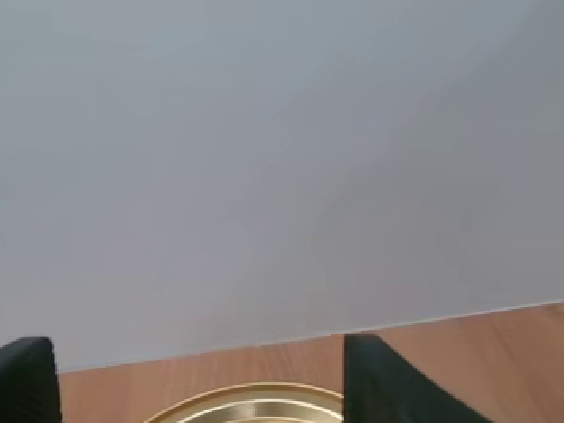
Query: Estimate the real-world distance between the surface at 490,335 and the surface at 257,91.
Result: about 0.247 m
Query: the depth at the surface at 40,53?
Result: about 0.373 m
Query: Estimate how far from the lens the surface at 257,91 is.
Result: about 0.394 m
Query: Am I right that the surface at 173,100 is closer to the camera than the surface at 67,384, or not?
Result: yes
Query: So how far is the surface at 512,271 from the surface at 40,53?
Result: about 0.366 m
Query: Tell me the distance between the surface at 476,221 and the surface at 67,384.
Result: about 0.334 m
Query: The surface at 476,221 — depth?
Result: about 0.449 m
